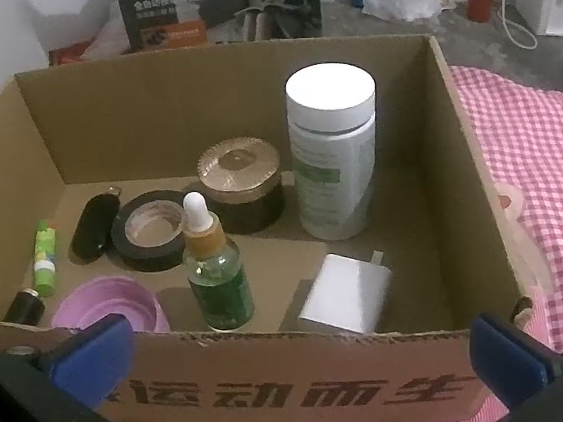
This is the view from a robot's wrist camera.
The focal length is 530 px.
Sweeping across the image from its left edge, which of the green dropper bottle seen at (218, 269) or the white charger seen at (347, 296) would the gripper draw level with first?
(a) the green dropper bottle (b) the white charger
(a)
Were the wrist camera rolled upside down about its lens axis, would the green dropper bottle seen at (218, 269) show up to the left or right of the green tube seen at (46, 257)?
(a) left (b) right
(a)
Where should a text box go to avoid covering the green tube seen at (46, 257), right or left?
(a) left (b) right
(b)
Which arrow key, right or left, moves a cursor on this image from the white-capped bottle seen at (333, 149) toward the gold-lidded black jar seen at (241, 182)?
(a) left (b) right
(a)
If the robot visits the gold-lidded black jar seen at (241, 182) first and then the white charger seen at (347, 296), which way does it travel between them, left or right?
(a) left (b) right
(b)
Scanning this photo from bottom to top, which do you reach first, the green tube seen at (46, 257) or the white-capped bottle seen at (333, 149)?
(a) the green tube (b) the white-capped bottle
(a)
